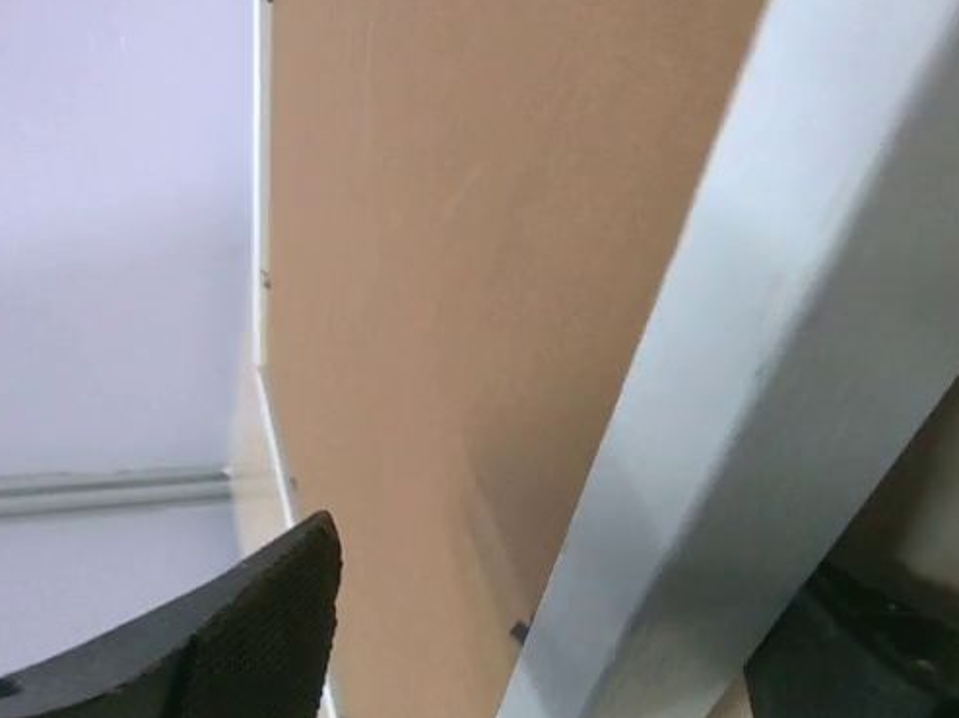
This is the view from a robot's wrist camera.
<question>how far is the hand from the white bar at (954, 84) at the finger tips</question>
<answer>~10.2 cm.</answer>
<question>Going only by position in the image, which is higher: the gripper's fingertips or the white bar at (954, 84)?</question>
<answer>The white bar at (954, 84).</answer>
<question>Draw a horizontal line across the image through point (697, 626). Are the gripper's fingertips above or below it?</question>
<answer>Above.</answer>
